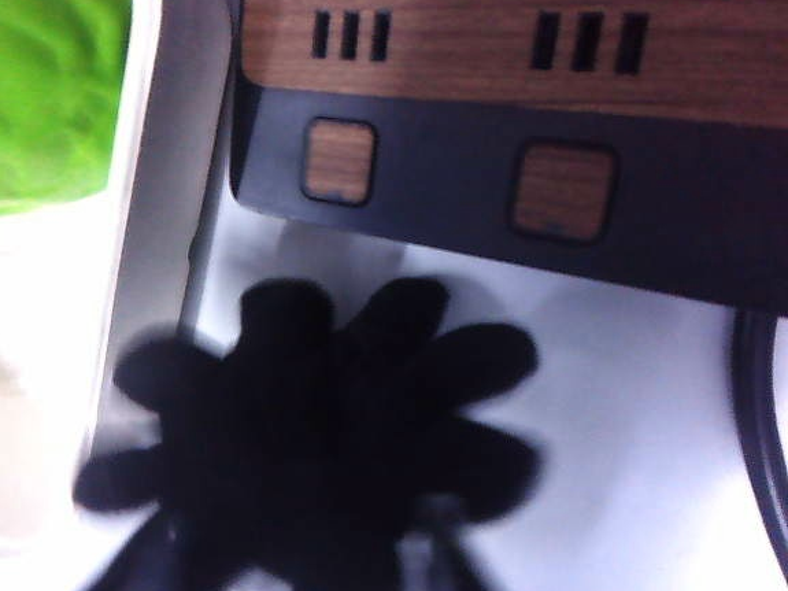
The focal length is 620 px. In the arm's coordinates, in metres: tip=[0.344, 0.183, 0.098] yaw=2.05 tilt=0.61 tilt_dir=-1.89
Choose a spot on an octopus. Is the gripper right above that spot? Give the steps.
Octopus: at (336, 418)
Spot straight below the gripper: (367, 450)
Gap right in the picture ~ -0.008 m
Gap up in the picture ~ 0.003 m
Picture right, in the arm's axes = (cos(yaw), sin(yaw)) = (cos(2.05), sin(2.05)) = (-0.461, 0.887)
Picture up, in the arm's axes = (-sin(yaw), cos(yaw)) = (-0.887, -0.461)
Move = gap right * picture right + gap up * picture up = -0.008 * (-0.461, 0.887) + 0.003 * (-0.887, -0.461) = (0.001, -0.008) m
Goal = tip + move = (0.344, 0.183) + (0.001, -0.008) = (0.345, 0.175) m
Distance to move = sqrt(0.001**2 + (-0.008)**2) = 0.008 m
Lined up (within 0.02 m)? 0.008 < 0.02, so yes
